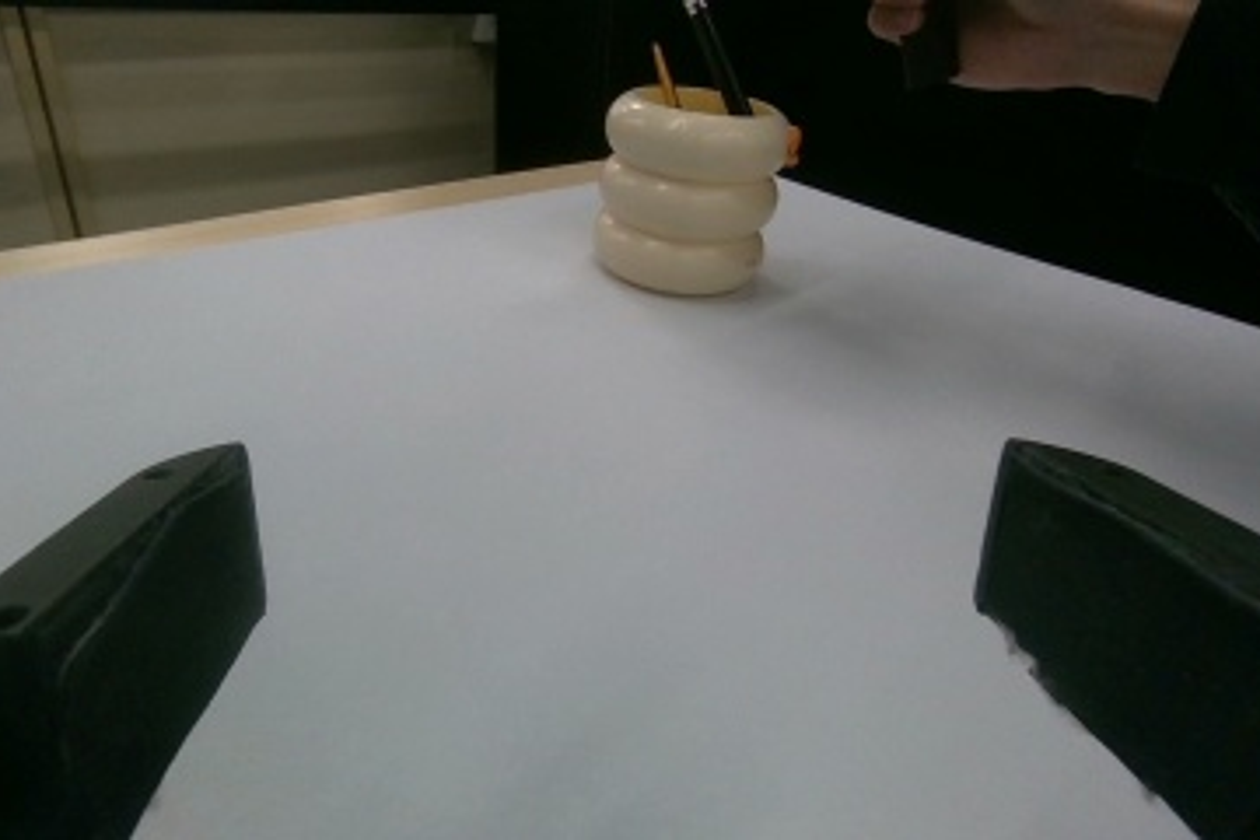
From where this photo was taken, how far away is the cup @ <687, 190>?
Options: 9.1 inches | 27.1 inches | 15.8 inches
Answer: 15.8 inches
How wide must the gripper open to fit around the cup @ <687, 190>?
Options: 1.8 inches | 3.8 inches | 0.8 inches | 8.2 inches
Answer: 3.8 inches
